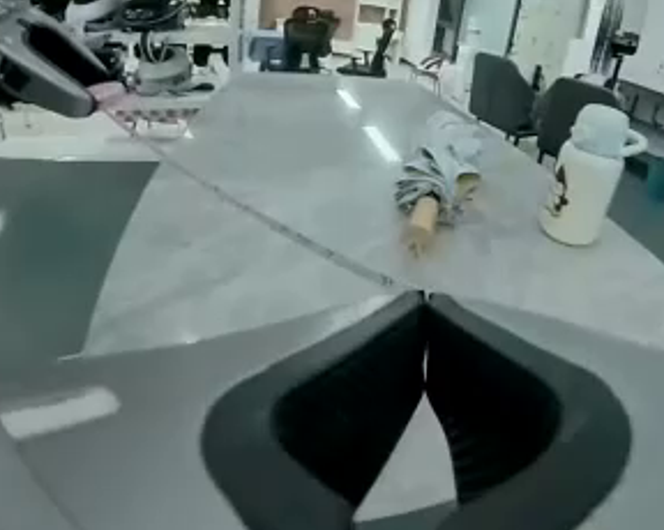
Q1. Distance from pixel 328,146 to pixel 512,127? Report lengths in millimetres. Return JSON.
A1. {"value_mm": 1403}

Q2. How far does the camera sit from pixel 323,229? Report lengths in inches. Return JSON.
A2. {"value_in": 17.0}

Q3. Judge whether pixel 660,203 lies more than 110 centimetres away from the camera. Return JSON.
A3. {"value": true}

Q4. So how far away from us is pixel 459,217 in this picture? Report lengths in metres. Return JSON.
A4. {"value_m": 0.451}

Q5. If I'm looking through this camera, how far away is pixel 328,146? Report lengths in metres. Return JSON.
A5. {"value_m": 0.620}

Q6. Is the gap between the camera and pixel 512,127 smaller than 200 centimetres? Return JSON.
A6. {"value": true}

